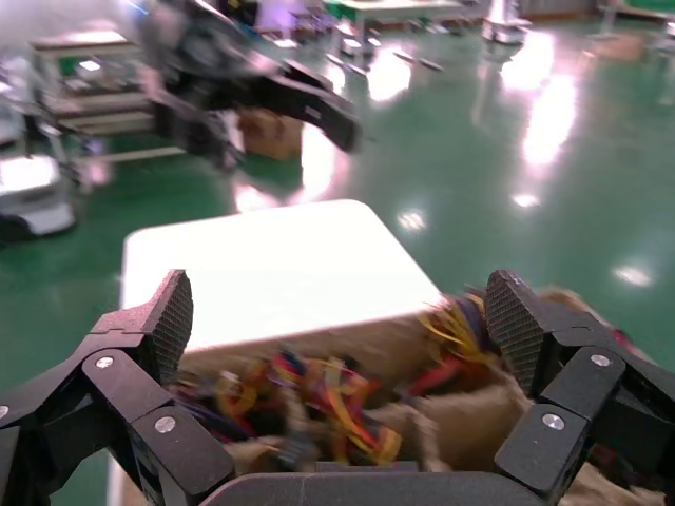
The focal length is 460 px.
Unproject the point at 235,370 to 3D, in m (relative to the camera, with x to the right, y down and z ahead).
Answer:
(-0.086, 0.099, 0.381)

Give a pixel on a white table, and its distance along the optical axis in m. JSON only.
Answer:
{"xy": [268, 263], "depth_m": 0.932}

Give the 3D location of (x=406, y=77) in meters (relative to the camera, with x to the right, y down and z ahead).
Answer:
(0.673, -1.734, 4.606)

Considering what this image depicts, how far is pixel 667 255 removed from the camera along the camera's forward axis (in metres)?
2.204

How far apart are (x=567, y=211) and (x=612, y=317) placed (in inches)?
33.30

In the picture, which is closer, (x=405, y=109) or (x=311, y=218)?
(x=311, y=218)

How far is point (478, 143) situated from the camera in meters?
3.253

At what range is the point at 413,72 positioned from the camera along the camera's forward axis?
15.740 feet

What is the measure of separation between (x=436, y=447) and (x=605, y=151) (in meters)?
3.417

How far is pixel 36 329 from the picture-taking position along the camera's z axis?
66.35 inches

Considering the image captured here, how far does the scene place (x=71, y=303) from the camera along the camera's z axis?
1.820 meters

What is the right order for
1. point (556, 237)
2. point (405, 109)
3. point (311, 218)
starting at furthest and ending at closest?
point (405, 109), point (556, 237), point (311, 218)

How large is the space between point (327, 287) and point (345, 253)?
116 millimetres

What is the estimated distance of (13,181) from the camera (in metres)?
2.035

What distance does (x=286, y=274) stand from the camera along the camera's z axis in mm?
904

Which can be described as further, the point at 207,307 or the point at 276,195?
the point at 276,195

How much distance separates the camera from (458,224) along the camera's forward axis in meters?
2.396

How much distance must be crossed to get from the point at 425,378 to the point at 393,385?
0.039 m
